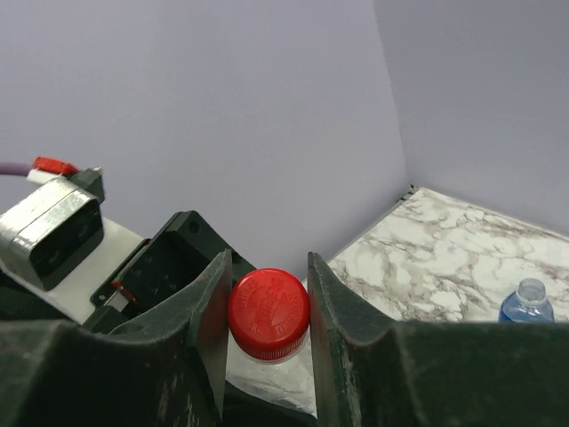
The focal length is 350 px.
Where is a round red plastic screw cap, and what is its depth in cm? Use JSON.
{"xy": [268, 313], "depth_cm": 11.8}
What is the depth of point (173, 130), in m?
0.58
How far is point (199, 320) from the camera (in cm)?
8.8
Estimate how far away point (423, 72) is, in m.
0.72
